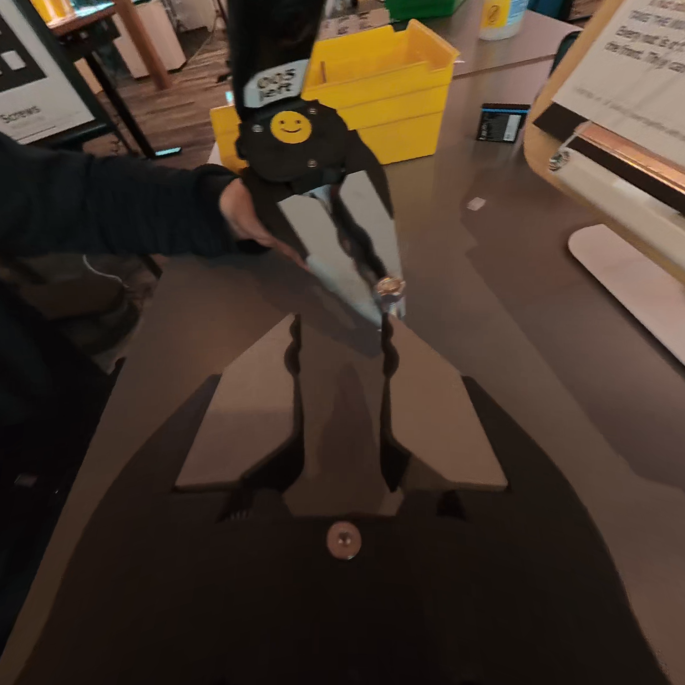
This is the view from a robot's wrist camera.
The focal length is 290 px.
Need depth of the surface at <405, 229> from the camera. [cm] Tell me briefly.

Depth: 31.7 cm.

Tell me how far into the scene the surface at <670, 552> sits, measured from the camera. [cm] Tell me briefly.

Roughly 14.2 cm.

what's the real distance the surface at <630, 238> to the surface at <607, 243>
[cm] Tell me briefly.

11.9 cm or so.

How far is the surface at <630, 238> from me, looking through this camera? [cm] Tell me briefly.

About 16.5 cm from the camera.

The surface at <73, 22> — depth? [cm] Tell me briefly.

Close to 160.3 cm.

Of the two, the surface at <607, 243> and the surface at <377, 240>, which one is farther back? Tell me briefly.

Farther: the surface at <607, 243>

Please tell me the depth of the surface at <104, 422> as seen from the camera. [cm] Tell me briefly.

Approximately 23.4 cm.

